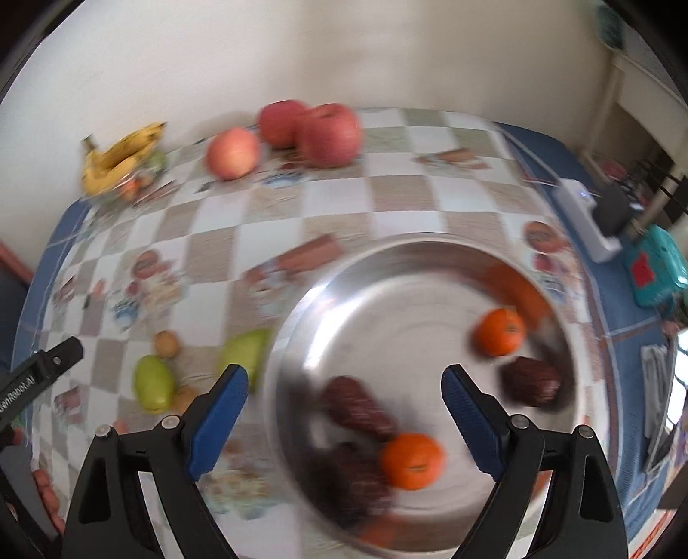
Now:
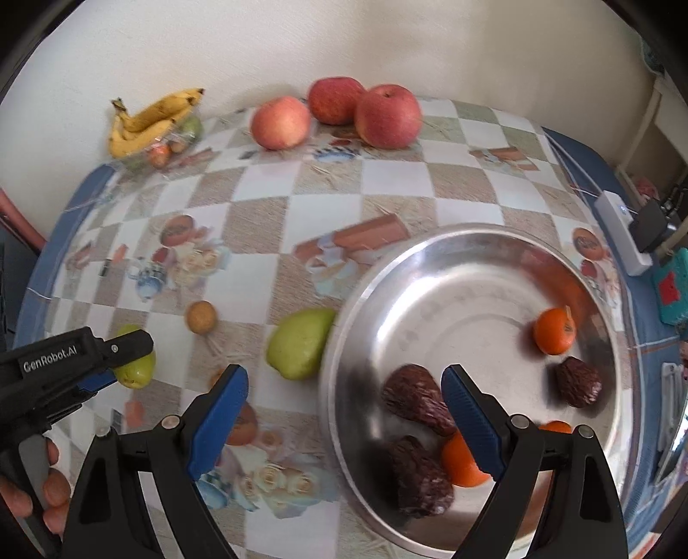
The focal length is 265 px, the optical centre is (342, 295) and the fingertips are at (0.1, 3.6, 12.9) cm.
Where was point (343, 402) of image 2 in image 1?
[284, 413]
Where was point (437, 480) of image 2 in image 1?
[373, 484]
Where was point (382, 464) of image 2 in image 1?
[325, 469]
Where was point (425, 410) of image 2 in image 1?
[356, 418]
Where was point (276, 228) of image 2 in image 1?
[227, 257]
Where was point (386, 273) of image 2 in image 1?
[319, 291]
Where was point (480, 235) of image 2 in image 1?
[413, 245]
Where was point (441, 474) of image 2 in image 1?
[379, 478]
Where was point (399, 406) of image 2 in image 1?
[333, 415]
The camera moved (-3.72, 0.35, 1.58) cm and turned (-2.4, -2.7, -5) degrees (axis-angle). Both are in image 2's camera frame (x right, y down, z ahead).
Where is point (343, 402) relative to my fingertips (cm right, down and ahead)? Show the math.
In image 1: (284, 413)
Lens distortion: too large to triangulate
Depth ≈ 14.5 cm
Right of the camera ≈ 0.0 cm
Down from the camera ≈ 6.2 cm
Offset = (right, down, depth) − fingertips = (0.0, 6.2, 14.5) − (0.1, 3.6, 12.9) = (-0.1, 2.6, 1.6) cm
Between the fingers? no
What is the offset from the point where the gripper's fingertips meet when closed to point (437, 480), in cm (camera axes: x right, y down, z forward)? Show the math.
In image 1: (373, 484)
Lens distortion: too large to triangulate
Depth ≈ 10.9 cm
Right of the camera ≈ 5.1 cm
Down from the camera ≈ 9.9 cm
Offset = (right, down, depth) − fingertips = (5.1, 9.9, 10.9) − (0.1, 3.6, 12.9) = (5.0, 6.3, -2.0) cm
Between the fingers? no
